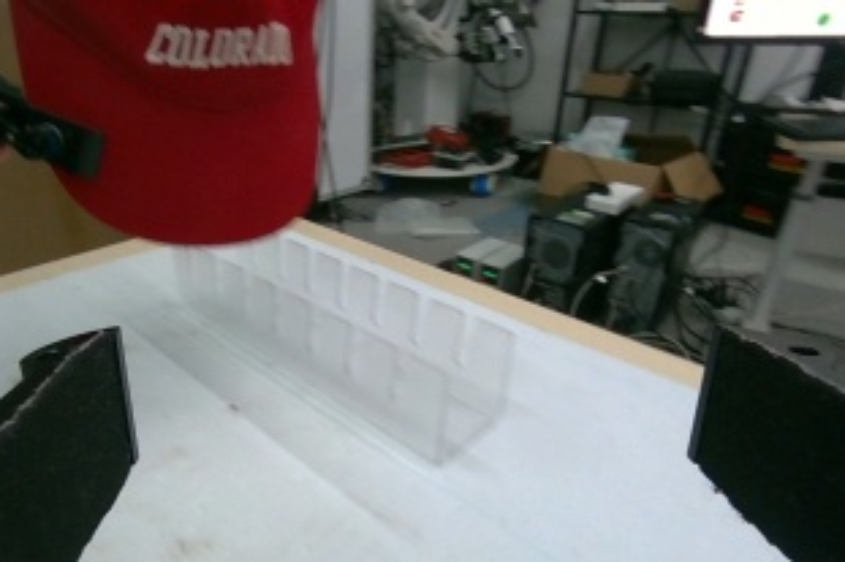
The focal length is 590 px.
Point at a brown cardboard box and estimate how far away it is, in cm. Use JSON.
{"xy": [669, 169], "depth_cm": 237.2}
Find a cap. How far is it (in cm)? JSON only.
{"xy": [180, 74], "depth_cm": 27.3}
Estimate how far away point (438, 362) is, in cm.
40.7
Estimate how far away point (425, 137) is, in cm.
313.3
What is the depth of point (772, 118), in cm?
124.1
